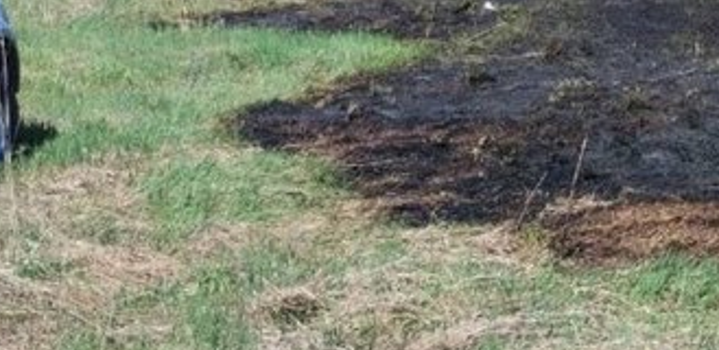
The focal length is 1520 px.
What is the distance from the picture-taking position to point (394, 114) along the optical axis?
36.3 feet

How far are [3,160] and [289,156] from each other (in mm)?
1784

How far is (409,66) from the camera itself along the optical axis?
1391cm

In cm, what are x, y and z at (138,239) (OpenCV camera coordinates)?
(-108, 32, 749)

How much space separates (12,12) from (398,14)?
15.1 ft

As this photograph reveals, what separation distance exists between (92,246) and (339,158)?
2581 mm

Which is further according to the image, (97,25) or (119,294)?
(97,25)

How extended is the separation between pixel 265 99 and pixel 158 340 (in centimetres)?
635

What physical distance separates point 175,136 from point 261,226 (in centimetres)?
253

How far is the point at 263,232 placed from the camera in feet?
25.2

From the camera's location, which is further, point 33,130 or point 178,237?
point 33,130

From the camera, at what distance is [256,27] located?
56.6ft

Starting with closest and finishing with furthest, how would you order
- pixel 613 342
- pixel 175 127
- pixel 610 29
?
pixel 613 342
pixel 175 127
pixel 610 29

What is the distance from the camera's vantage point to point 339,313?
20.0ft

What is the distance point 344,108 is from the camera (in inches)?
455

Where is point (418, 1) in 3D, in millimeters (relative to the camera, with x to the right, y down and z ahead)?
(763, -2247, 19607)

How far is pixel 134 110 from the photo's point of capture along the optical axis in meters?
11.4

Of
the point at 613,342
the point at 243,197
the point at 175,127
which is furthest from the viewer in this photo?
the point at 175,127

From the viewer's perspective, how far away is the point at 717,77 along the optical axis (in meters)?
11.8

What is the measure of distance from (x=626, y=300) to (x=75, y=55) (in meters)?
9.00

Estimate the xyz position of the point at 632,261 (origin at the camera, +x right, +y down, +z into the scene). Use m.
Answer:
(1.22, 0.39, 6.78)

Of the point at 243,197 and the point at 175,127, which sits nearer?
the point at 243,197

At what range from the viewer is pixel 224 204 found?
8.23 meters
